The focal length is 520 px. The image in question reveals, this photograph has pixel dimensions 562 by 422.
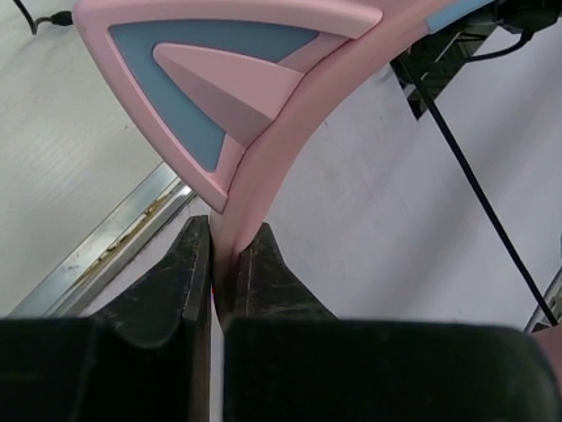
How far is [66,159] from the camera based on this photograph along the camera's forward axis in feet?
1.062

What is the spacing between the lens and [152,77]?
3.70 inches

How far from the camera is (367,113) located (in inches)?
18.83

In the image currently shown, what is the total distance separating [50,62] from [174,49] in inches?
10.18

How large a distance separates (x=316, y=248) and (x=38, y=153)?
250 mm

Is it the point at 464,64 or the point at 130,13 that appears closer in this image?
the point at 130,13

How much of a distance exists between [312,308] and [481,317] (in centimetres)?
63.1

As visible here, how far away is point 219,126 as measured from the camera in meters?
0.103

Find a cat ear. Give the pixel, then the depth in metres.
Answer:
(216, 72), 0.094 metres

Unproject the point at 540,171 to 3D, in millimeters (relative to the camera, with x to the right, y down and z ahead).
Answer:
(340, -53, 689)

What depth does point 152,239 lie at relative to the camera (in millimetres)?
370

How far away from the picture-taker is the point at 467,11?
9.0cm

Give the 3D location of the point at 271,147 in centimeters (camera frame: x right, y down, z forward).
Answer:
(-0.2, -1.3, 10.4)

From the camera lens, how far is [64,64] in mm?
313

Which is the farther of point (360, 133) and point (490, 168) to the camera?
point (490, 168)

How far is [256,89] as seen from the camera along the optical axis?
97 mm

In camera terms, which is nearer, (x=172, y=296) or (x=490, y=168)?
(x=172, y=296)
